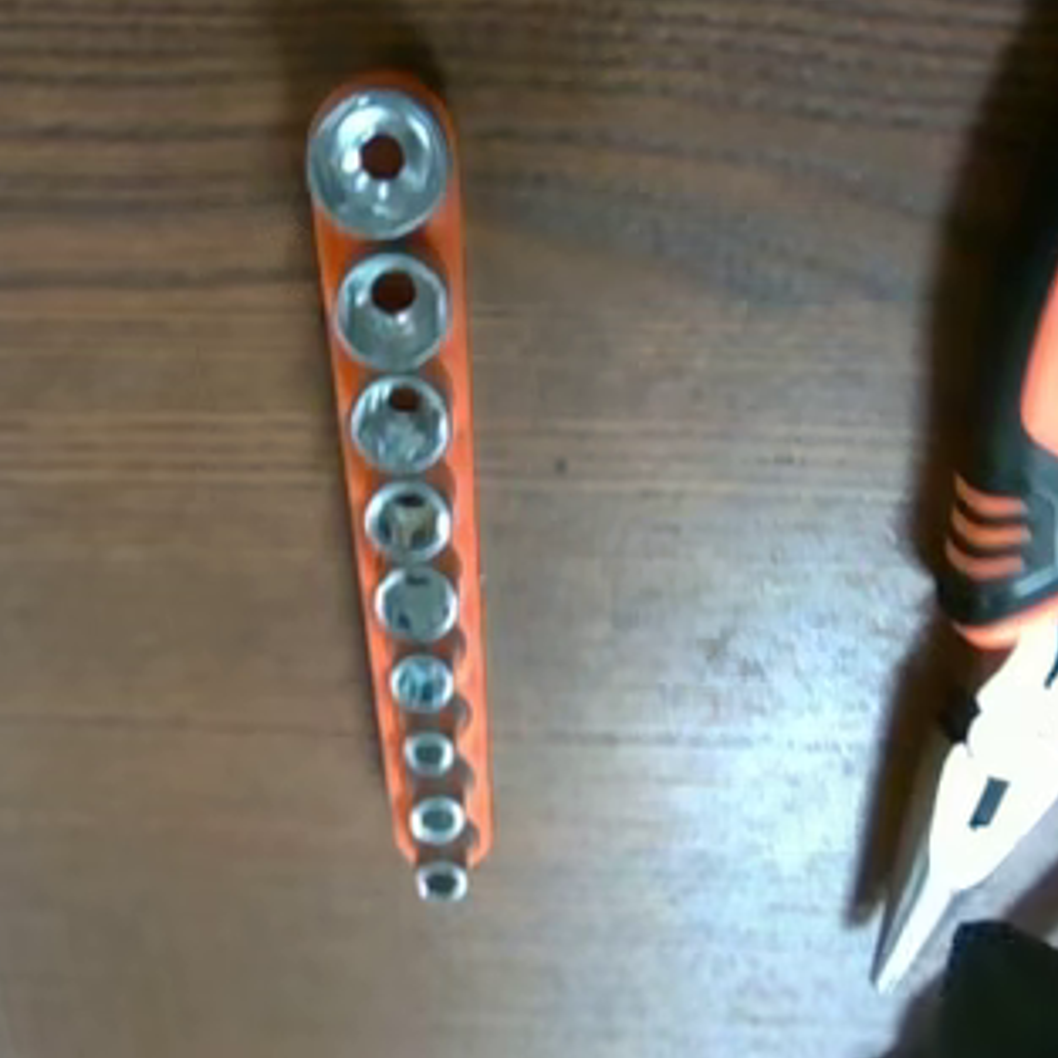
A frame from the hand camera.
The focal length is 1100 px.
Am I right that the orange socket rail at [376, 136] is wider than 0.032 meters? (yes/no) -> No.
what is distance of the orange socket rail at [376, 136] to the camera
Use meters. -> 0.120
